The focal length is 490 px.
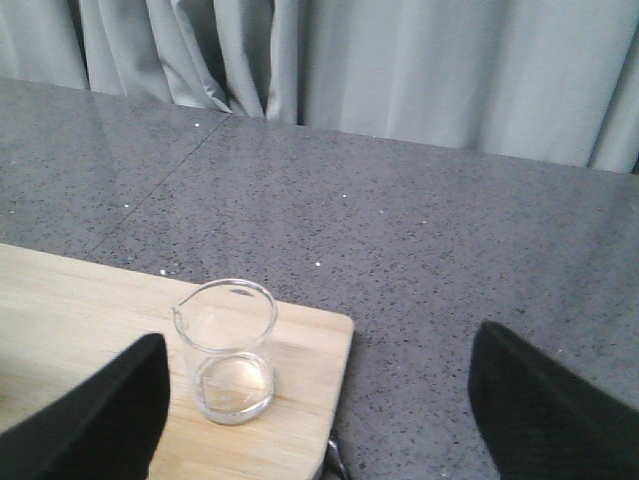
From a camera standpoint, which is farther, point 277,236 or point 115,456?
point 277,236

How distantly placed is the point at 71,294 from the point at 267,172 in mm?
239

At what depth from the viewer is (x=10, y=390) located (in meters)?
0.264

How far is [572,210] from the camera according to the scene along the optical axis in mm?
488

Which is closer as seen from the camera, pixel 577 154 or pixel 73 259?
pixel 73 259

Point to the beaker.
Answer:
(227, 351)

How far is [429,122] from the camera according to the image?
58.3 centimetres

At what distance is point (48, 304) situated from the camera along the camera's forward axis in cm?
31.5

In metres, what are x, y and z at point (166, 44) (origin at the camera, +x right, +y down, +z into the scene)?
(-0.190, -0.223, 0.596)

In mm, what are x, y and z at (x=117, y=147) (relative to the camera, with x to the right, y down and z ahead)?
(-223, -88, 533)

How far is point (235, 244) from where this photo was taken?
16.09 inches

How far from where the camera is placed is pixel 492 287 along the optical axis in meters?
0.385

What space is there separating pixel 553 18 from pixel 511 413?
1.657 ft

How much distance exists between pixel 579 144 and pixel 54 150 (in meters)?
0.573

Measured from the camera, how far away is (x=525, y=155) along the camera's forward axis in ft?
1.918

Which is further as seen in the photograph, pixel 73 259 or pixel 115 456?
pixel 73 259

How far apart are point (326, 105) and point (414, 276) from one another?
0.310 m

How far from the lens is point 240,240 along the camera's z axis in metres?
0.414
